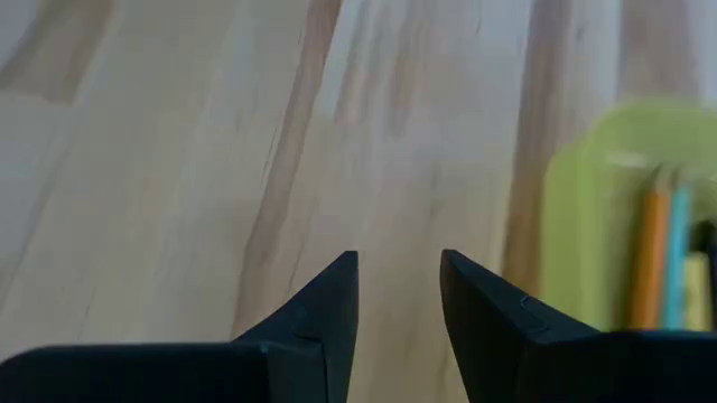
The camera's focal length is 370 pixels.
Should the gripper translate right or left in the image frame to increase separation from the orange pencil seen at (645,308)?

left

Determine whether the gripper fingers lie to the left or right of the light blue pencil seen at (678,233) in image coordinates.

left

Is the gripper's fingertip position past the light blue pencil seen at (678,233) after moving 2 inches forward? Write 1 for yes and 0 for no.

1

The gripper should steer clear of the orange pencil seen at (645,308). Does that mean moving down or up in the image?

up

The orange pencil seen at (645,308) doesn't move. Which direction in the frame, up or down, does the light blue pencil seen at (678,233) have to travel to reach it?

down

